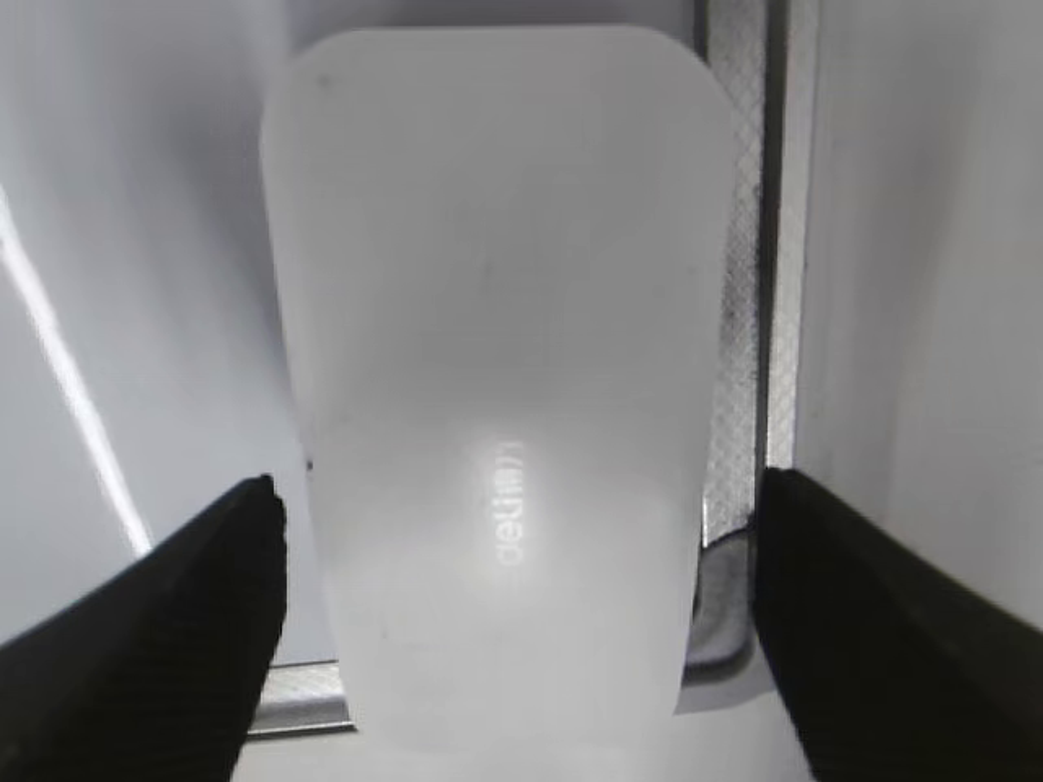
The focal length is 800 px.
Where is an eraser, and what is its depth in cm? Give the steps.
Location: (507, 393)
Opposite edges: (297, 402), (709, 402)
Size in the image = 709 - 297 = 412 px
Real size ≈ 6.1 cm
Depth = focal length * real size / size in the image = 800 * 6.1 / 412 = 11.8 cm
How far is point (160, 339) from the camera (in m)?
0.149
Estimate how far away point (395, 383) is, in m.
0.115
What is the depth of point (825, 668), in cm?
9.6
